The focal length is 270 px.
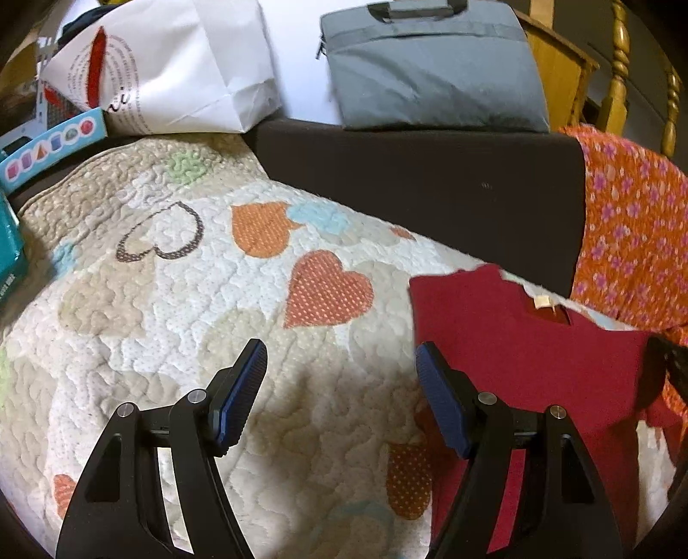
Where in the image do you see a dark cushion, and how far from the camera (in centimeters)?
(422,189), 36.6 centimeters

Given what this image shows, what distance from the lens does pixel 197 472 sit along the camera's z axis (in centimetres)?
4.4

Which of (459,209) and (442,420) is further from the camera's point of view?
(459,209)

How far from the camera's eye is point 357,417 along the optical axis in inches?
6.90

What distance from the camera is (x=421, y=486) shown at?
142mm

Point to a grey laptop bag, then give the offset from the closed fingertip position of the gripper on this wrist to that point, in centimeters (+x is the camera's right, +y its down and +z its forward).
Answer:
(430, 65), offset (13.4, -35.6, 14.8)

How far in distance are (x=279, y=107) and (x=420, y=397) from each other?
573 millimetres

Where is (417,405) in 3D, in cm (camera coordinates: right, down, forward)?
(6.1, 9.8, 18.9)

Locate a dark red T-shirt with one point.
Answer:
(529, 357)

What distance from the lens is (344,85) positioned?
1.077 feet

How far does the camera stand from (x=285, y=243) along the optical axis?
0.28 meters

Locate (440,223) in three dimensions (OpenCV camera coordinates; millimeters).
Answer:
(152, -89, 379)

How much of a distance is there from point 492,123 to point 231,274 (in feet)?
1.36

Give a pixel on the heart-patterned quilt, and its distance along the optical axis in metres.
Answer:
(172, 310), 0.193 metres

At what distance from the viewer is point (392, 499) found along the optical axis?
0.438 ft

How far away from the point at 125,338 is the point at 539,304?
0.46 m

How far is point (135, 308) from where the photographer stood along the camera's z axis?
18.0 centimetres

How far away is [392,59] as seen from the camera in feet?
0.95

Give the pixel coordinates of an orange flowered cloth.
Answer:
(637,232)

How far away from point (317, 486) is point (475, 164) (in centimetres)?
41.4

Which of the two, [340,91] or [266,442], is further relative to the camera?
[340,91]

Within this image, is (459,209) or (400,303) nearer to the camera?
(400,303)
